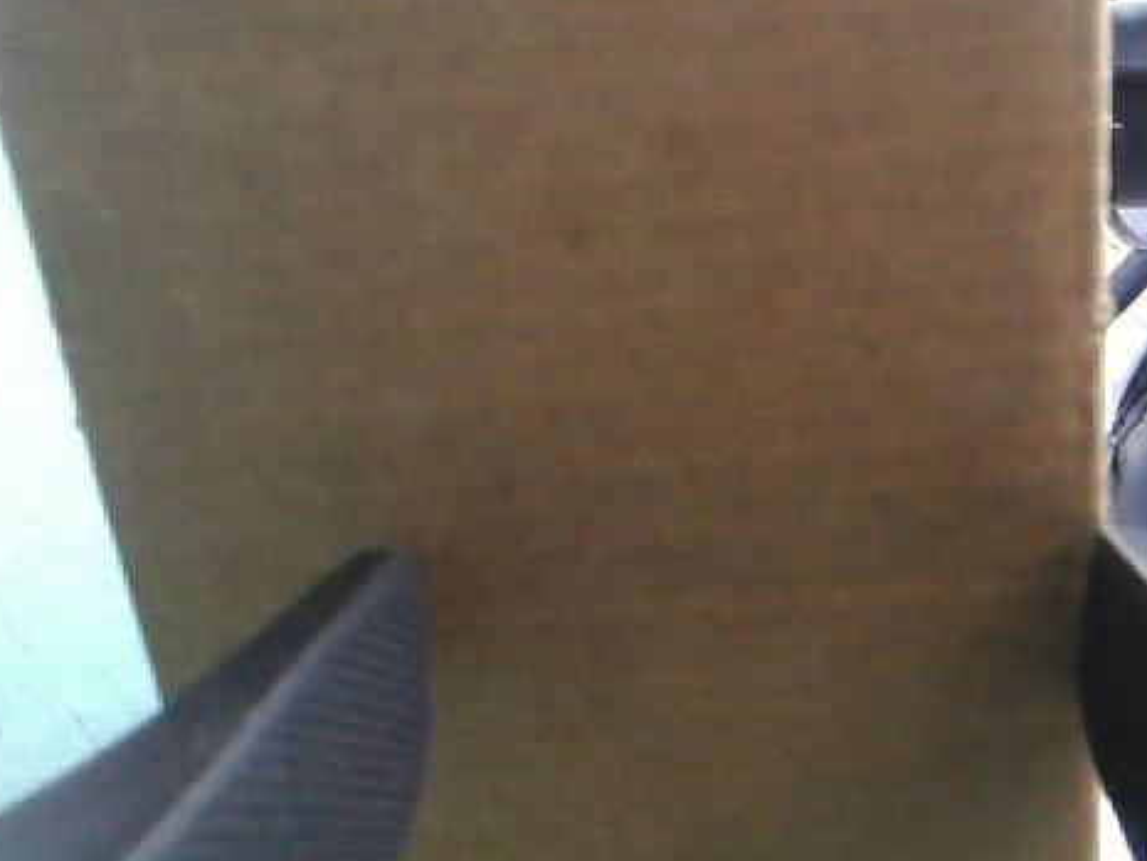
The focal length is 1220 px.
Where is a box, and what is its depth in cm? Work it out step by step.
Location: (583, 270)
Edges: (70, 367), (1098, 367)
Span in pixels = 1098 - 70 = 1028 px
Actual span ≈ 9.4 cm
Depth = focal length × actual span / span in pixels = 1220 × 9.4 / 1028 = 11.2 cm
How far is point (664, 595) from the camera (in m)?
0.118
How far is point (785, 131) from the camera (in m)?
0.105
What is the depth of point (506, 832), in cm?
12.6
